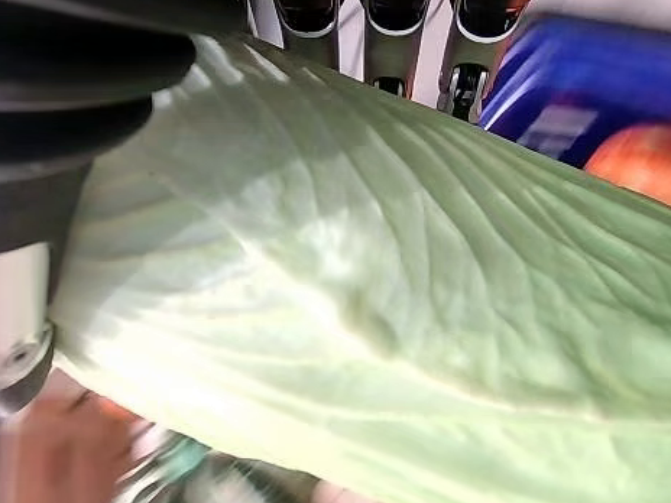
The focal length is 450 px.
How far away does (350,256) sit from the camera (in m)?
0.077

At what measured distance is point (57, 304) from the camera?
0.255ft

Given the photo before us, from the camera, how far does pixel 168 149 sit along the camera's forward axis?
79 millimetres

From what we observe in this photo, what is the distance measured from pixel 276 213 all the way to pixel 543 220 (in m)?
0.046

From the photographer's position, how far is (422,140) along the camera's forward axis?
85 millimetres

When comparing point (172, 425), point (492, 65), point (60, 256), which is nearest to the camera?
point (60, 256)

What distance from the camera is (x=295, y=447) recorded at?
0.086 metres

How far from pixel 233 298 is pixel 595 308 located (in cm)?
5.9

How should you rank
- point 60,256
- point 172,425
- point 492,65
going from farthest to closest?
point 492,65, point 172,425, point 60,256

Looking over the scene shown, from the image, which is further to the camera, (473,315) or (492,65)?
(492,65)

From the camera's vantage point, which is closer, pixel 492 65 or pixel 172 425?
pixel 172 425

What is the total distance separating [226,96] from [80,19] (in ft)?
0.132

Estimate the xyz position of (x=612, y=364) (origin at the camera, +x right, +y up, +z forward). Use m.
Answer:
(0.044, -0.018, 0.072)

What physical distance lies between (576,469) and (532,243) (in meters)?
0.037

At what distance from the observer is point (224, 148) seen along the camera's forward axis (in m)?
0.079

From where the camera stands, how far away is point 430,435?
0.081 metres

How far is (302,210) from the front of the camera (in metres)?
0.077

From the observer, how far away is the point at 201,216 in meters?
0.077

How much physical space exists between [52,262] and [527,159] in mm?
81

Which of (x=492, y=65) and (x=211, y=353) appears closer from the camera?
(x=211, y=353)

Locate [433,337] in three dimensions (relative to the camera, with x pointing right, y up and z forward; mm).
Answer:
(16, -14, 77)

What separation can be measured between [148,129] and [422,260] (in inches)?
2.05

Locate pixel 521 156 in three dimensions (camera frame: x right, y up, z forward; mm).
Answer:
(35, 18, 86)
